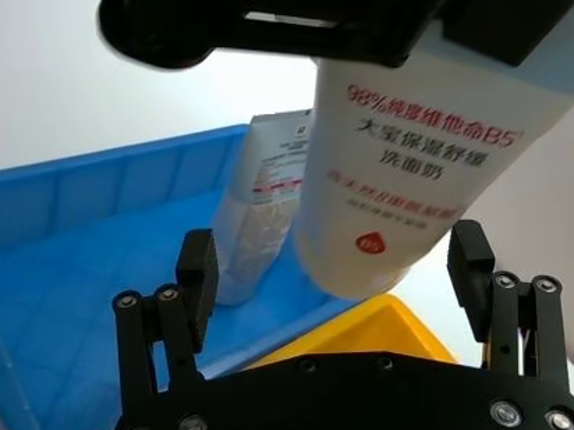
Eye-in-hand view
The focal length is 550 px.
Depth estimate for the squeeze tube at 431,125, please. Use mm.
114mm
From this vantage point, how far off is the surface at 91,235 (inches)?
16.4in
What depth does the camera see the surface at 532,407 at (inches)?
3.7in
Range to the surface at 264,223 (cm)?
34.1cm
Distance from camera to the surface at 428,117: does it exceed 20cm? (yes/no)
no
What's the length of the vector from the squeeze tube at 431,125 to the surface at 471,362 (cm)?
39.2cm
